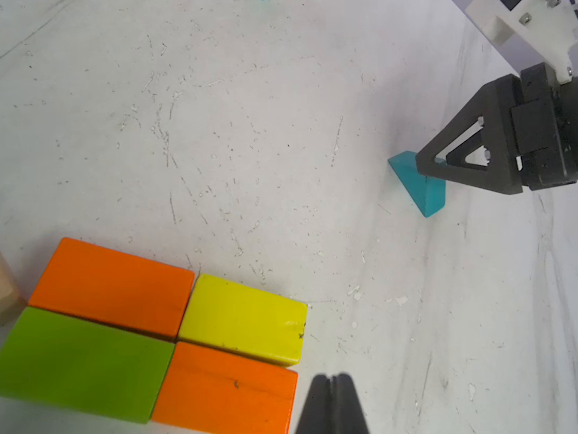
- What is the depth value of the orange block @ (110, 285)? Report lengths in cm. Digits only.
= 16.2
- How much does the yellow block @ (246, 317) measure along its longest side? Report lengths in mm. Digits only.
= 59
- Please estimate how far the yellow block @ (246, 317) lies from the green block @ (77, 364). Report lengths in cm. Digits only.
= 6.9
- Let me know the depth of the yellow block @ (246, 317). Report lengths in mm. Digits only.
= 179
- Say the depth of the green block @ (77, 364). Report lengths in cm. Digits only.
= 14.4
